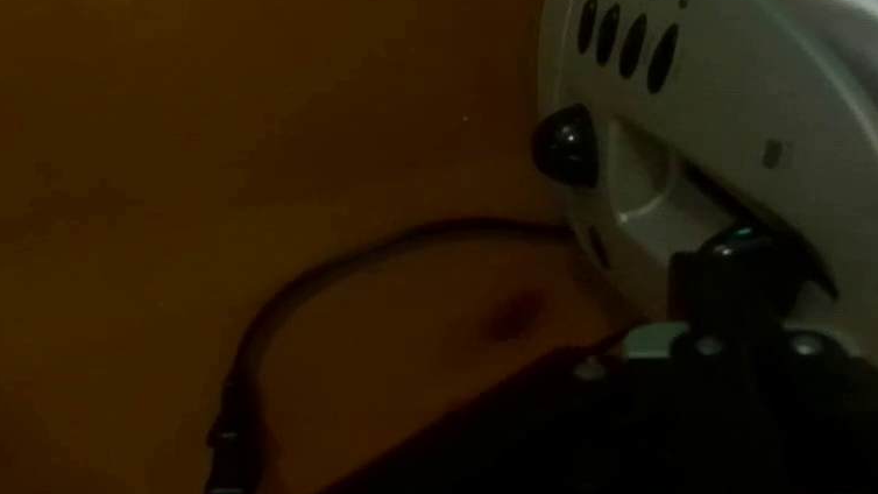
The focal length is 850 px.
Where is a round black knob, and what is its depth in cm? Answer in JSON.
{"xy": [561, 142], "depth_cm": 25.1}
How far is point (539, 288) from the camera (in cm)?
36.1
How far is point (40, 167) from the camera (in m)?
0.282
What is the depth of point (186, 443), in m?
0.343
